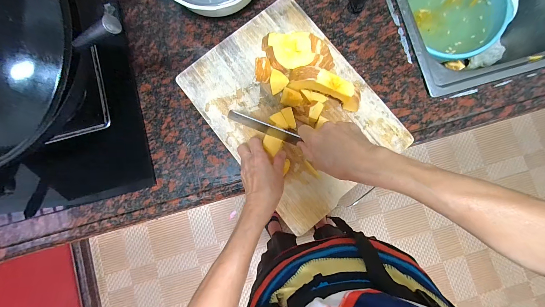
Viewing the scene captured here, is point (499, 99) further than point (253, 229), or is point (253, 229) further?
point (499, 99)

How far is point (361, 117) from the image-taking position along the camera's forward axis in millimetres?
452

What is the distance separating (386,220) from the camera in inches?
48.47

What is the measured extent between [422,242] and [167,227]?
4.355 ft

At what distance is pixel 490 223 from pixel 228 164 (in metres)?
0.39

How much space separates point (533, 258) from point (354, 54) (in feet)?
1.35

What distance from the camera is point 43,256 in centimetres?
100.0

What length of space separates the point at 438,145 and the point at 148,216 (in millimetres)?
1380

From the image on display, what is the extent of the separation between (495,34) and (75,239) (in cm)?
105.1

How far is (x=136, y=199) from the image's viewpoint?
463mm

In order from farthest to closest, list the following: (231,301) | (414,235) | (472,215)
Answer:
(414,235) > (231,301) > (472,215)

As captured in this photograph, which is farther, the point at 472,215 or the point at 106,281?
the point at 106,281

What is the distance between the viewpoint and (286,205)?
0.44 metres

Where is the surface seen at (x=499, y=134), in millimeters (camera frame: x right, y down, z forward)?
(1174, -96, 1215)

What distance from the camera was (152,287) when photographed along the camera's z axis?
122.6cm

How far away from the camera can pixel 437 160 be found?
1257 millimetres

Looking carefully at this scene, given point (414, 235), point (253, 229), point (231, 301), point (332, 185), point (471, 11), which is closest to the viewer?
point (231, 301)

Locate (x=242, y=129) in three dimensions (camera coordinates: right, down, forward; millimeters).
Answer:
(-57, -47, 454)

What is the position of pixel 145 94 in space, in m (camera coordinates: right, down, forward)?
(-0.260, -0.120, 0.480)

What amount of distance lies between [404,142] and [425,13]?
0.40 m

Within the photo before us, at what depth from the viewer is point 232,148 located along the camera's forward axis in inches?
17.77

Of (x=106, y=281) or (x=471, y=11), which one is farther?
(x=106, y=281)

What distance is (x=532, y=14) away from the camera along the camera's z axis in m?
0.57
